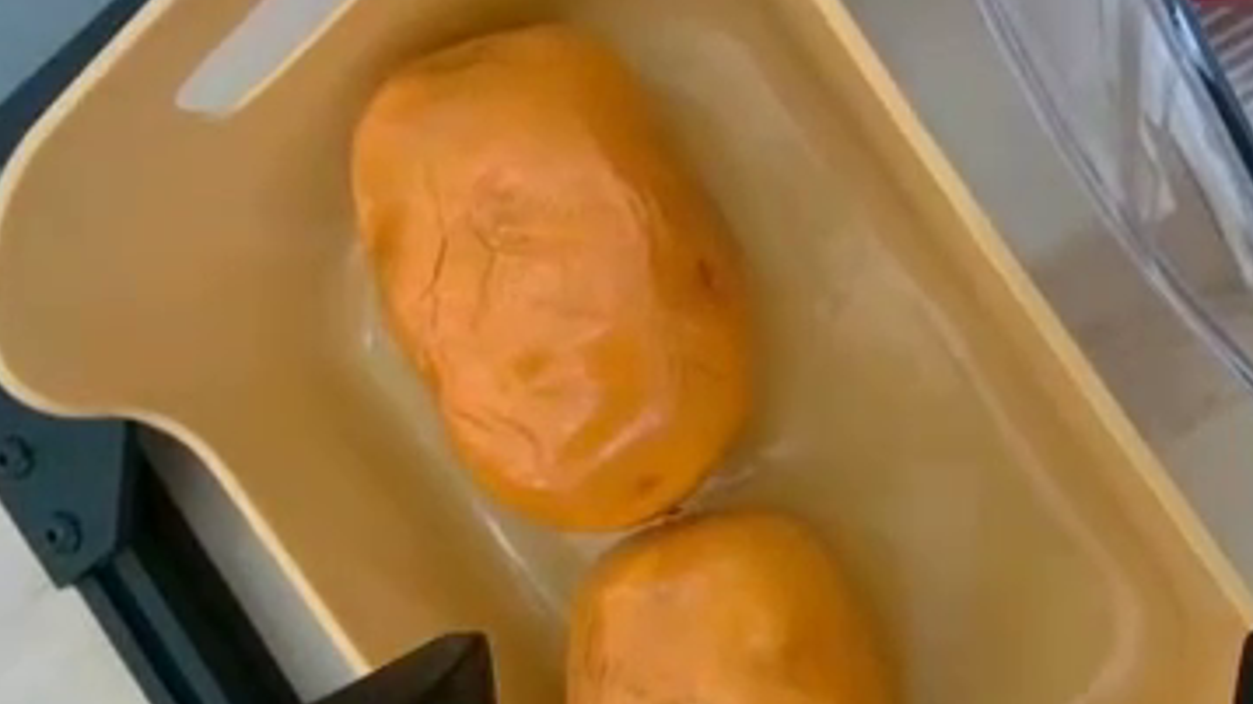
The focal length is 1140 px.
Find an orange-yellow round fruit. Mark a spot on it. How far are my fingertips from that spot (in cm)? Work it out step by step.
Where the fingertips would meet: pixel (868, 693), depth ≈ 11.0 cm
Orange-yellow round fruit: pixel (547, 239), depth ≈ 18.1 cm
Forward = object depth − fingertip depth = 18.1 − 11.0 = 7.1 cm
Right of the fingertips ≈ -4.5 cm
Down from the fingertips ≈ -6.0 cm
Straight-line distance = √(forward² + right² + down²) = √(7.1² + (-4.5)² + (-6.0)²) = 10.3 cm
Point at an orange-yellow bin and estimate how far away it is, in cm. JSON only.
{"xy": [173, 302], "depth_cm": 20.7}
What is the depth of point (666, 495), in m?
0.20
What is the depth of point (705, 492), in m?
0.24
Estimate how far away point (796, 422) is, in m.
0.24
